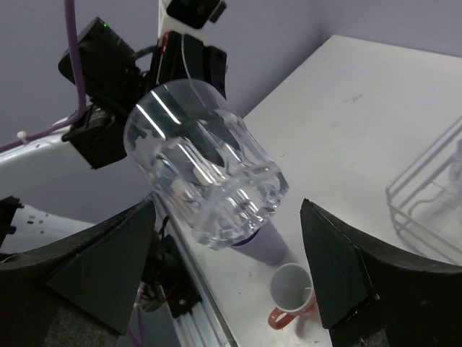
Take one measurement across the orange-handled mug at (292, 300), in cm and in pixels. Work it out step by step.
Physical size ≈ 8.9 cm
Endpoints: (291, 321), (295, 263)
Size in the image = √((295 - 291)² + (321 - 263)²) = 58 px
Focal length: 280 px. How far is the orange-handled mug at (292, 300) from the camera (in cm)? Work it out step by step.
Depth = focal length · physical size / size in the image = 280 · 8.9 / 58 = 43.0 cm
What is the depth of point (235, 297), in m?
0.539
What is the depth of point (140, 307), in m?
0.632
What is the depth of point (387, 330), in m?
0.066
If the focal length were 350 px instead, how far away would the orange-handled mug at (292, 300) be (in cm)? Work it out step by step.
Depth = focal length · physical size / size in the image = 350 · 8.9 / 58 = 53.7 cm
